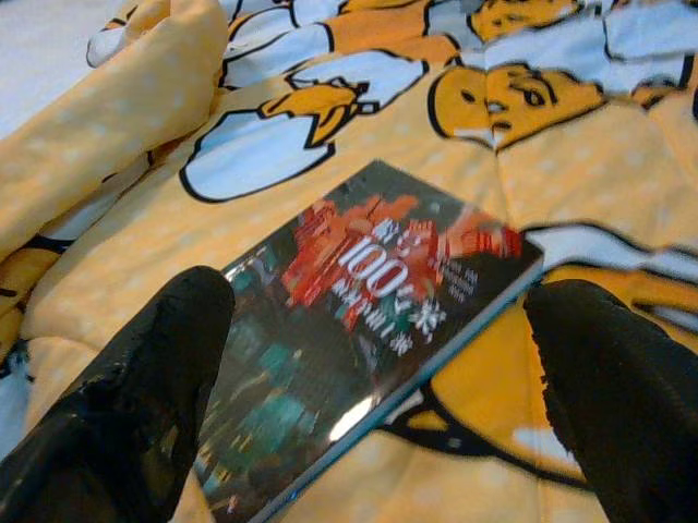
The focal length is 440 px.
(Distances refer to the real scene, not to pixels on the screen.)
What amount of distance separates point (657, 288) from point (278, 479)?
0.640ft

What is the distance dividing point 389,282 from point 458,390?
0.068 metres

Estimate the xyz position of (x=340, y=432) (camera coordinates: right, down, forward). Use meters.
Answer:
(-0.004, 0.079, 0.198)

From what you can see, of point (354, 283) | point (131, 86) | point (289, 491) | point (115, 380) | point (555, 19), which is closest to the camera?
point (115, 380)

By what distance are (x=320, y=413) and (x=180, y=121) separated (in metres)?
0.283

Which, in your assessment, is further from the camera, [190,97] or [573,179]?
[190,97]

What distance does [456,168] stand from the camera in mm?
303

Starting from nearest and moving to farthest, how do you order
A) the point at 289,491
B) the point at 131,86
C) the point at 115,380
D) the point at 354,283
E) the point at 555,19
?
1. the point at 115,380
2. the point at 289,491
3. the point at 354,283
4. the point at 131,86
5. the point at 555,19

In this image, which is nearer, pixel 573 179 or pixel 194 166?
pixel 573 179

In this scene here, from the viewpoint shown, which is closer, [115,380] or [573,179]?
[115,380]

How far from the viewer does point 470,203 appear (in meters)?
0.277

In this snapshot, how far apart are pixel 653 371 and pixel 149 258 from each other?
306mm

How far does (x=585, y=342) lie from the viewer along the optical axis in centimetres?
7.9

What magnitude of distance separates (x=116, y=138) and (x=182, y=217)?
81 mm

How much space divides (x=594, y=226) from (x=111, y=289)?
0.305 metres

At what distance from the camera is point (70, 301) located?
30.5cm

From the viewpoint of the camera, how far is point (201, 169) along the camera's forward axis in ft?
1.189

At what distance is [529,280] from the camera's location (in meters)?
0.223

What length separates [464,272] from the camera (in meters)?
0.230

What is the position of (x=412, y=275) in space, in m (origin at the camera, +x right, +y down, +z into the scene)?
(0.034, 0.010, 0.240)

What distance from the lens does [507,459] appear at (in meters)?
0.177

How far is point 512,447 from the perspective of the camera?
179 millimetres

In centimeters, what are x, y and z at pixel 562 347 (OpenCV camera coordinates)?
(4.2, 1.8, 8.7)
